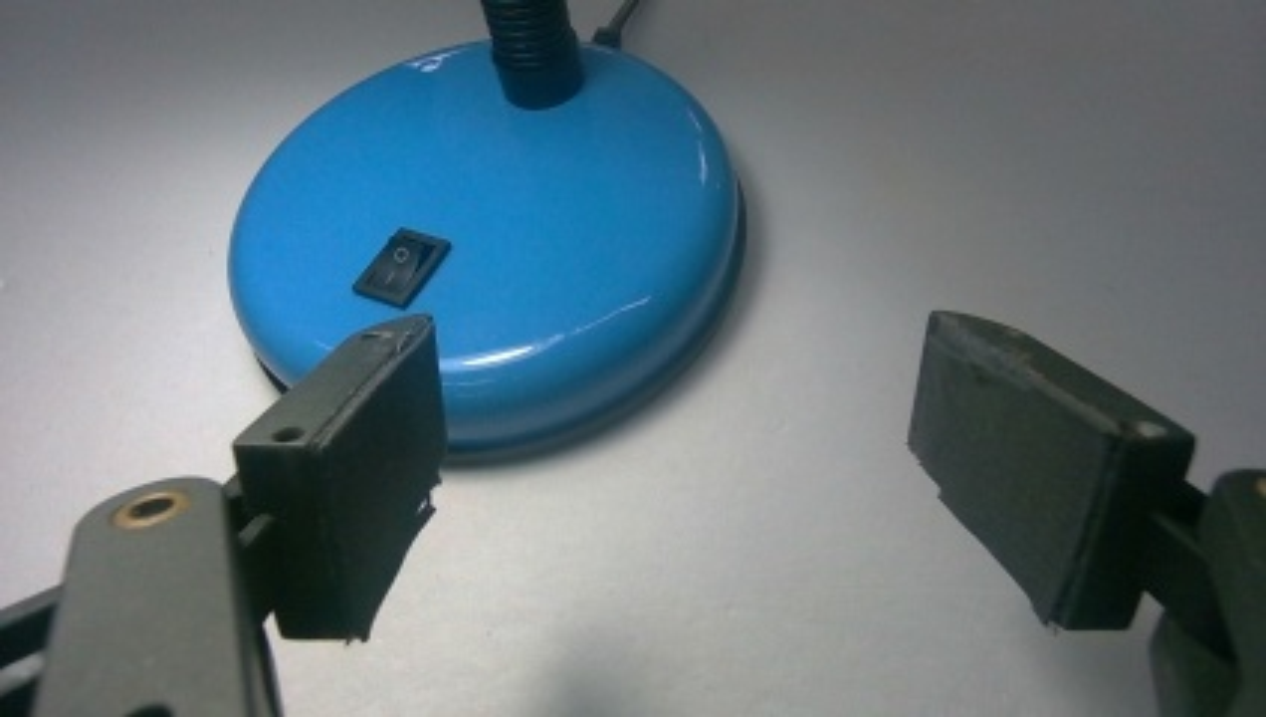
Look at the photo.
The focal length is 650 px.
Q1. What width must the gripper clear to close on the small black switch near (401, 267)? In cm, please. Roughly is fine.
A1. Approx. 2 cm.

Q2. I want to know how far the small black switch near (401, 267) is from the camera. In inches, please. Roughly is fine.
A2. Approx. 6 in.

